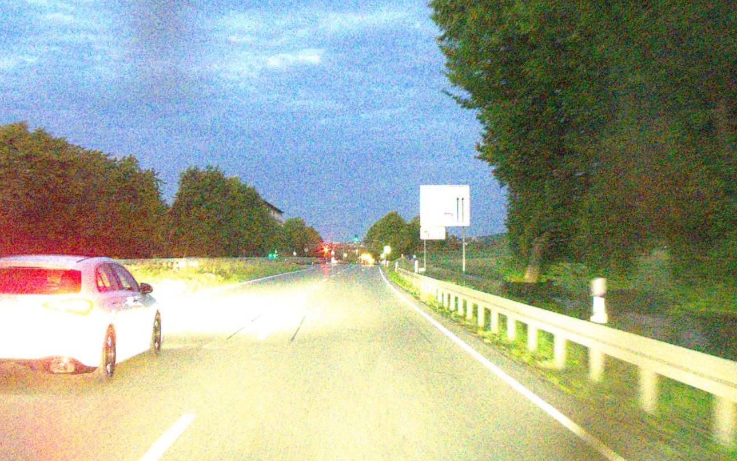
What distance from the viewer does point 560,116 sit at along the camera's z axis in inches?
1029

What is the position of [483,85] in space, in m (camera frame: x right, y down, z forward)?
(3.19, -3.81, 25.64)

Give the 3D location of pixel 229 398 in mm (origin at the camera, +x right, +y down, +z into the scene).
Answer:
(-1446, 1664, 9540)

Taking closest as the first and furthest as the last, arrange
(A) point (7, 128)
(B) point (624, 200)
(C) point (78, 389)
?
(C) point (78, 389)
(B) point (624, 200)
(A) point (7, 128)

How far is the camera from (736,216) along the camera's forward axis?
1286 centimetres

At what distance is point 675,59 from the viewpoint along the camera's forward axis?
1370cm

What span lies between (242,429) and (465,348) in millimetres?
7495

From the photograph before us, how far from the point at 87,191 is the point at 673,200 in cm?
5590

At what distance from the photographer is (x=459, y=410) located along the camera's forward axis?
907 centimetres

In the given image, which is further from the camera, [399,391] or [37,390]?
[399,391]

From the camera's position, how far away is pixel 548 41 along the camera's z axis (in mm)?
21809

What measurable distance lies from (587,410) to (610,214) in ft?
44.2

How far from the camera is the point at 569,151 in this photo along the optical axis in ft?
89.1

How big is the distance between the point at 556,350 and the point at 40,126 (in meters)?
52.1

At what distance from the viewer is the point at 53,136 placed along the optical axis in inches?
2462

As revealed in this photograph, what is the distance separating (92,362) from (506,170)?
75.5 ft

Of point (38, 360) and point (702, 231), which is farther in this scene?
point (702, 231)

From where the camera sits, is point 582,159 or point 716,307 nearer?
point 716,307

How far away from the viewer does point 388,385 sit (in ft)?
35.1

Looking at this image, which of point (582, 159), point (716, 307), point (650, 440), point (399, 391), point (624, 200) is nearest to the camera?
point (650, 440)

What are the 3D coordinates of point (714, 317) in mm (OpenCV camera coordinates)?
(5065, 1221, 13558)

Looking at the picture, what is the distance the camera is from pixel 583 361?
14.5 metres

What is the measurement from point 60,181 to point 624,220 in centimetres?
4578
